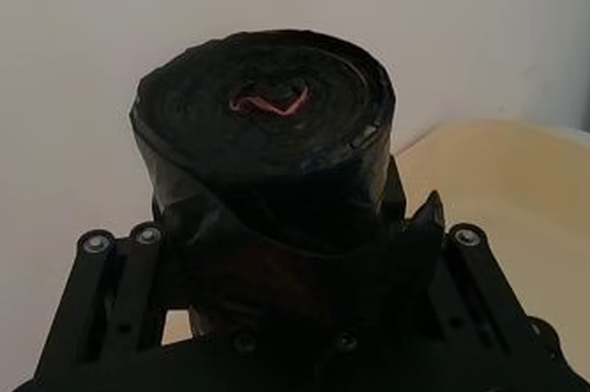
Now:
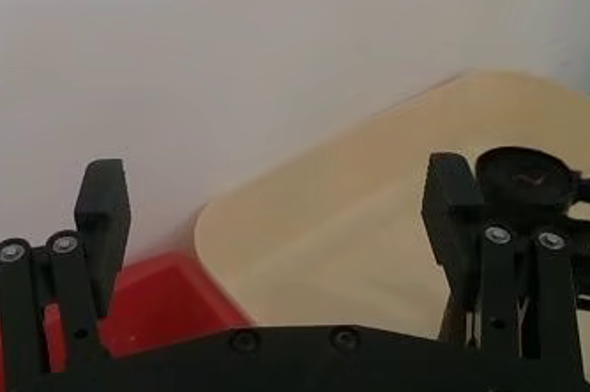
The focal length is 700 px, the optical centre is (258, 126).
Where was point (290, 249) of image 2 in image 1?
hidden
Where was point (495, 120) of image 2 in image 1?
[476, 173]
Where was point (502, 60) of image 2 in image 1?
[475, 105]
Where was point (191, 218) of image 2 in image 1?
hidden
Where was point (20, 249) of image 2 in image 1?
on the gripper
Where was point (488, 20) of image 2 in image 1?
[452, 68]
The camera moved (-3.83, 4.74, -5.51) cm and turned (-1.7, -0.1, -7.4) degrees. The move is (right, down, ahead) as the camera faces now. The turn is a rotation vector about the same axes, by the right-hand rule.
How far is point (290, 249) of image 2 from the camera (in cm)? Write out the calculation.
In image 1: hidden, so can't triangulate
Estimated depth ≈ 50.7 cm
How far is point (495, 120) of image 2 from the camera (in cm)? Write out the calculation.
In image 1: (476, 173)
Lens distortion: small
Corrected for the turn = (476, 173) rotated by (1.7, 0.1, 7.4) degrees = (470, 180)
Parallax in y = 180 − 120 = 60 px
Pixels from centre = 180 − 126 = 54 px
Depth = (focal length × move down − pixels from centre × move ahead) / parallax = (700 × 4.74 − 54 × (-5.51)) / 60 = (3318 − (-297.54)) / 60 = 3615.54 / 60 = 60.3 cm
